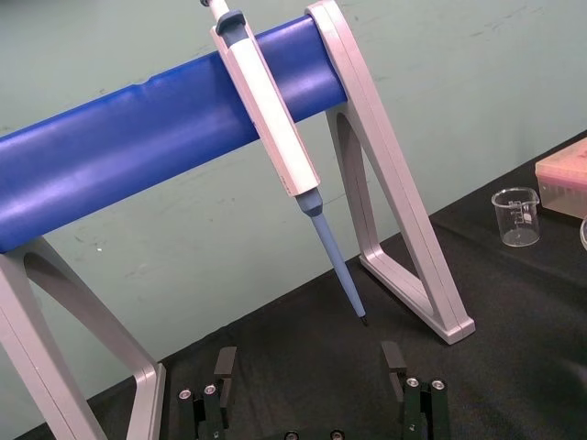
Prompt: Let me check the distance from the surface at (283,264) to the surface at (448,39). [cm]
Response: roughly 54.9 cm

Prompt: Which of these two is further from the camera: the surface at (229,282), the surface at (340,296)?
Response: The surface at (229,282) is further.

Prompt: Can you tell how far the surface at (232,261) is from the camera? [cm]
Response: It's about 69.3 cm away.

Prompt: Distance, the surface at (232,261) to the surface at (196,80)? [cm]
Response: About 47.4 cm, straight-line.

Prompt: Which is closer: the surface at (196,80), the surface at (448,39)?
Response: The surface at (196,80) is in front.

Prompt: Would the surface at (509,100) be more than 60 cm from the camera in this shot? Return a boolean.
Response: True

